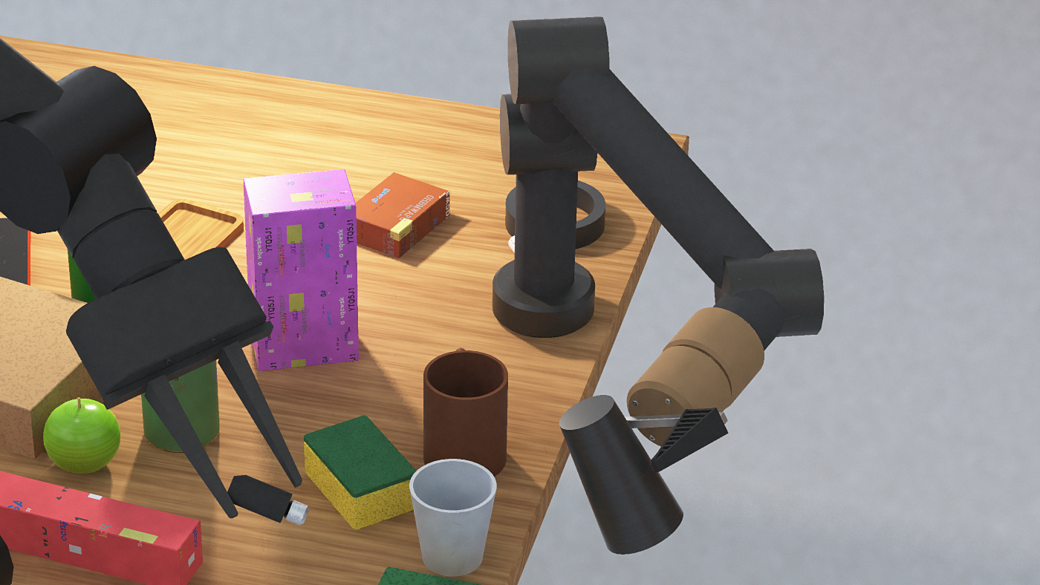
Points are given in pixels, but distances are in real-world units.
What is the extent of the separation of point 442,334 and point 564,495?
4.395ft

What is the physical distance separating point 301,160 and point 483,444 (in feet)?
1.83

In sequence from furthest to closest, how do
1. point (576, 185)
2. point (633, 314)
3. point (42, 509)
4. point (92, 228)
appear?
point (633, 314) → point (576, 185) → point (42, 509) → point (92, 228)

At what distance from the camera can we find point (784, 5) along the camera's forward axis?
5.09 meters

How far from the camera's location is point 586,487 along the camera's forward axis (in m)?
2.17

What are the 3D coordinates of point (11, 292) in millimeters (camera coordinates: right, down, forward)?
(-460, 0, 2516)

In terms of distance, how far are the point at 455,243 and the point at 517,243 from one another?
0.530 ft

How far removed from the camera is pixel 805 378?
4.12 metres

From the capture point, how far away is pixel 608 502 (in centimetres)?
216.5

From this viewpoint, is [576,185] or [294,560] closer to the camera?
[294,560]

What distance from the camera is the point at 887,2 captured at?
16.763 feet

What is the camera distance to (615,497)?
7.090 ft

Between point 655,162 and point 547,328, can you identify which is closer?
point 655,162

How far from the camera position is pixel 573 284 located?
2.58 meters

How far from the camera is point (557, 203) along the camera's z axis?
8.218ft

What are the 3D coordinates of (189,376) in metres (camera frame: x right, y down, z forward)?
(-0.281, 0.071, 2.363)

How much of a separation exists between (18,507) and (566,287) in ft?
1.87
